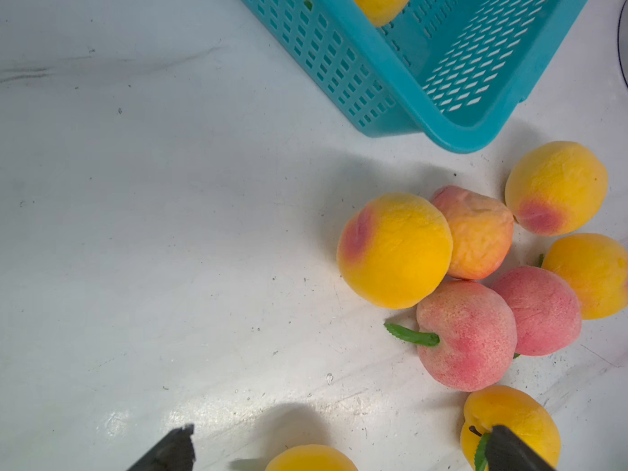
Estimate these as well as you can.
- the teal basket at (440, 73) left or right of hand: Right
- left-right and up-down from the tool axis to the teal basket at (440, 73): Right: 0.087m; up: 0.107m
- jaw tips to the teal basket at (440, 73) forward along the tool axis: 0.225m
